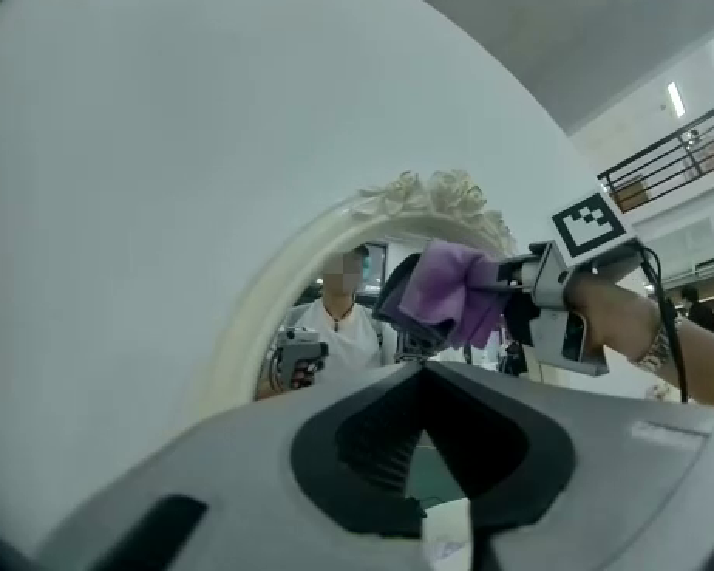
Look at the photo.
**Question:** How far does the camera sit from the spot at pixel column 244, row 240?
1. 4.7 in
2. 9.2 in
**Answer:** 2. 9.2 in

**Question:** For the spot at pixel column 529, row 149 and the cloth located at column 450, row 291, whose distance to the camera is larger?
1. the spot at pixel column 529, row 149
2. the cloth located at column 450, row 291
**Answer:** 1. the spot at pixel column 529, row 149

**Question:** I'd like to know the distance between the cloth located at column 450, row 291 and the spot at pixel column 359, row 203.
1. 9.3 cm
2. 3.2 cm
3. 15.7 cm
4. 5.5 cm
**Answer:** 3. 15.7 cm

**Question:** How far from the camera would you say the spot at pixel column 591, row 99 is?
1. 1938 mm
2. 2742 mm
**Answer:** 1. 1938 mm

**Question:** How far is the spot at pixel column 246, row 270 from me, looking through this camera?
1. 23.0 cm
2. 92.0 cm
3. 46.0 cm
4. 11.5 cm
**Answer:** 1. 23.0 cm

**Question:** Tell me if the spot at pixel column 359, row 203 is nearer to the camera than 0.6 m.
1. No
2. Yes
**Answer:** 2. Yes

